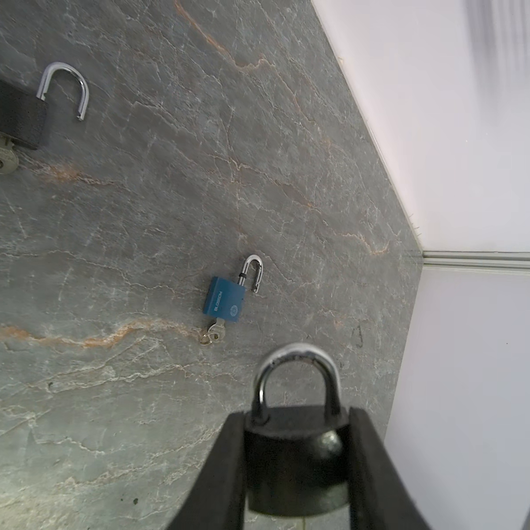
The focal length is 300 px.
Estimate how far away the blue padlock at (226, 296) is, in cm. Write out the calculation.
Actual span ≈ 4.0 cm
Edge pixels: (209, 285), (241, 307)
Span in the image = sqrt((241 - 209)^2 + (307 - 285)^2) = 39 px
Depth = focal length * actual span / span in the image = 300 * 4.0 / 39 = 30.8 cm
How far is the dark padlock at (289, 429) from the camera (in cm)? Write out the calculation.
Actual span ≈ 2.9 cm
Edge pixels: (244, 429), (347, 429)
Span in the image = 347 - 244 = 103 px
Depth = focal length * actual span / span in the image = 300 * 2.9 / 103 = 8.4 cm
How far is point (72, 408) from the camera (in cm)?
20.8
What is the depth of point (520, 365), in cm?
61.2
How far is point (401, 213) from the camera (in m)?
0.645
